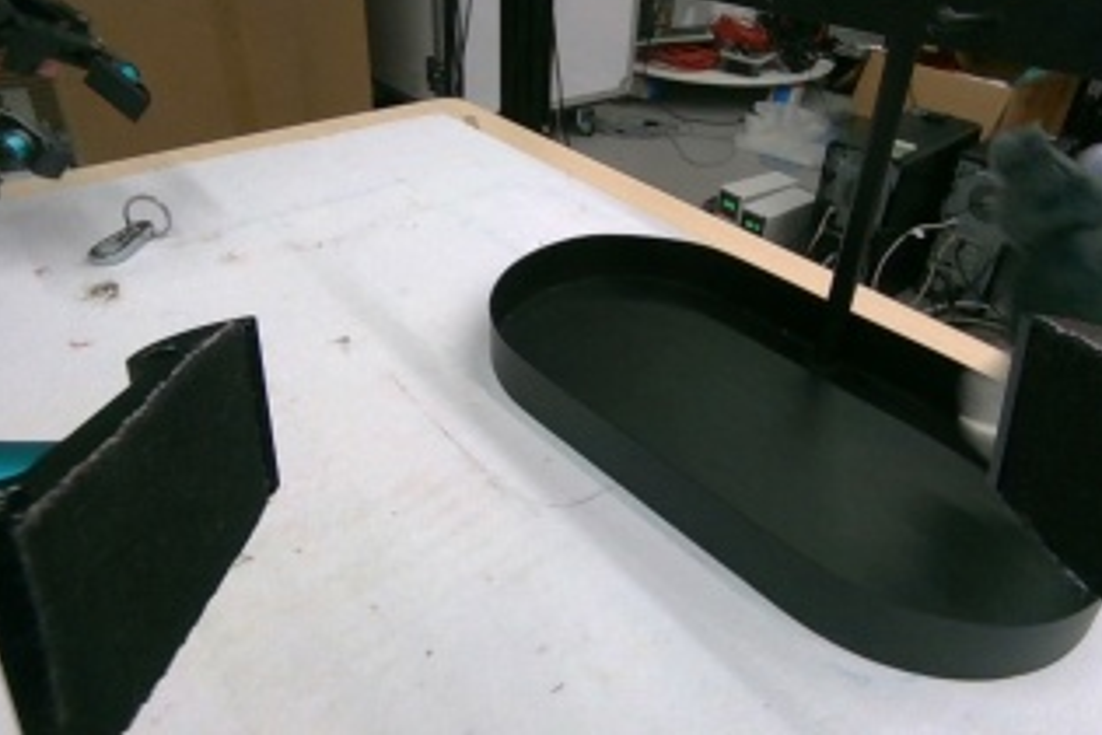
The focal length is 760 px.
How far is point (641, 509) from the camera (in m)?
0.311
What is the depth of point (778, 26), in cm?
304.3
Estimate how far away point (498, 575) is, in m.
0.281
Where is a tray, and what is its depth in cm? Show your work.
Location: (802, 463)
Endpoints: (553, 245), (1072, 643)
Apparent span = √((1072 - 553)² + (643 - 245)²) = 654 px
True span ≈ 29.8 cm
Depth = focal length × true span / apparent span = 760 × 29.8 / 654 = 34.6 cm
